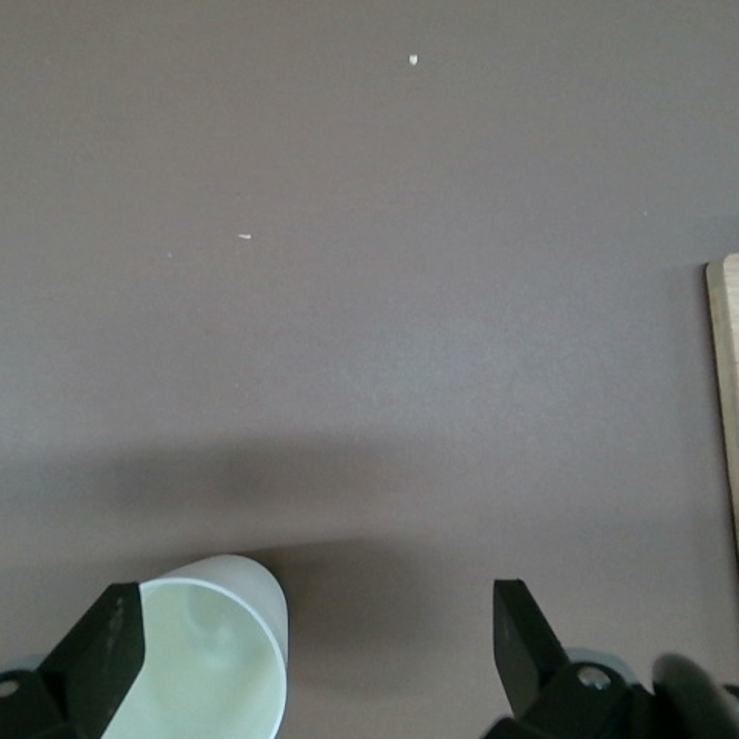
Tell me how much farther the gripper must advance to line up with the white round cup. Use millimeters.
98
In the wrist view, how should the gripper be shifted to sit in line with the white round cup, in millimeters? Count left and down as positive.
(55, 94)
